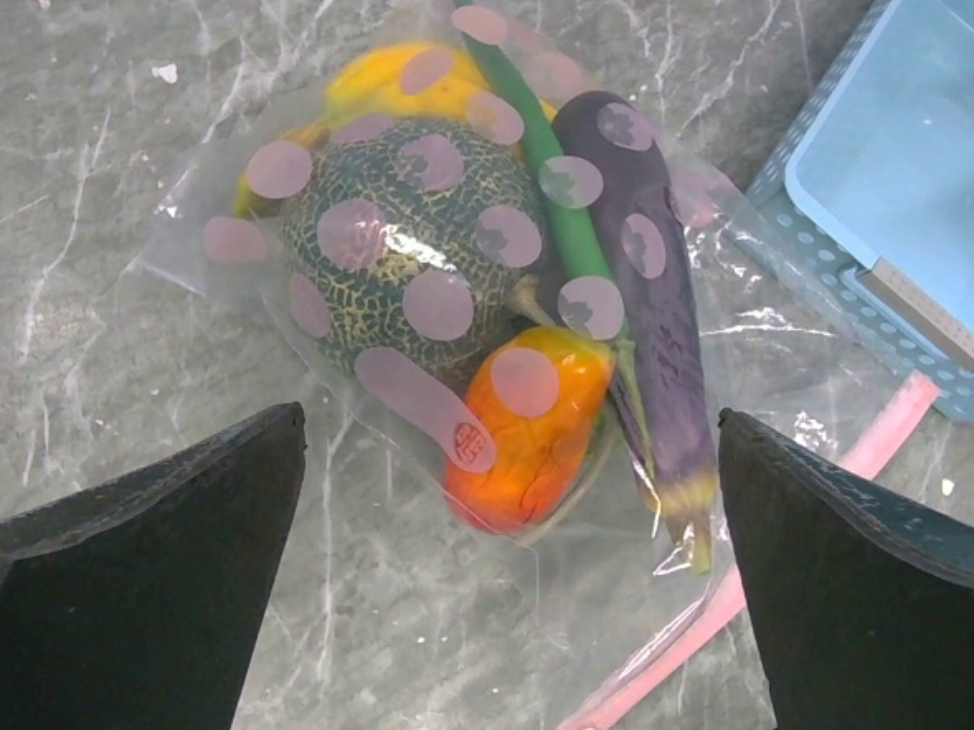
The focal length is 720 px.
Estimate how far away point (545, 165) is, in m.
0.285
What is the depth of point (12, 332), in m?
0.327
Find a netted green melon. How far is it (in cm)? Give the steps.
Position in the image: (415, 213)
Edges: (284, 227), (534, 268)
Span in the image = √((534 − 284)² + (268 − 227)²) = 253 px
True span ≈ 9.4 cm
Distance = focal length × true span / span in the image = 720 × 9.4 / 253 = 26.8 cm
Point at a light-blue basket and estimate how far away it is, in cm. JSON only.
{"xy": [969, 185], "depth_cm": 48.1}
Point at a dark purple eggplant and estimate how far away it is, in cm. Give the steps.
Position in the image: (600, 127)
Edges: (598, 91), (703, 569)
Span in the image = √((703 − 598)² + (569 − 91)²) = 489 px
True span ≈ 19.9 cm
Distance = focal length × true span / span in the image = 720 × 19.9 / 489 = 29.3 cm
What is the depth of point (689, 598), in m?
0.270
